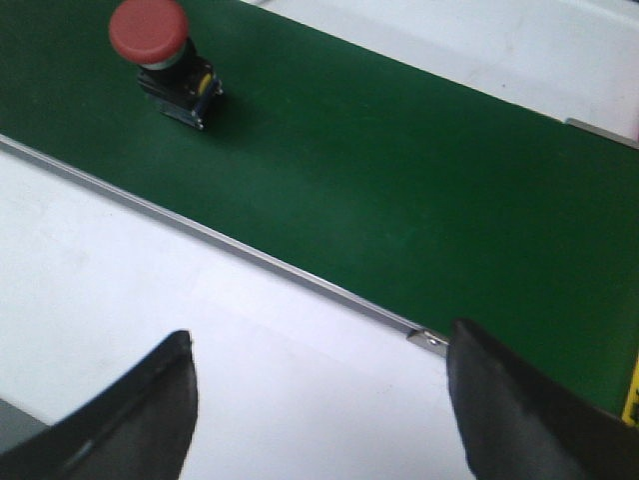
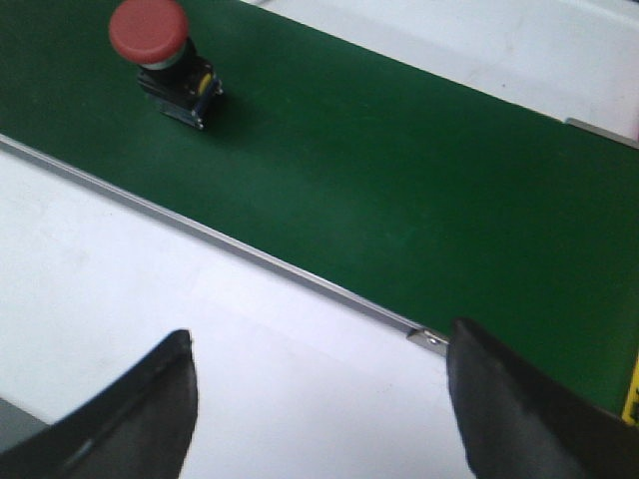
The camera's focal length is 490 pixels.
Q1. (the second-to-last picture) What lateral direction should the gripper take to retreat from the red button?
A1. right

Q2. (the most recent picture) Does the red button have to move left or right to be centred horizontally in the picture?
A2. right

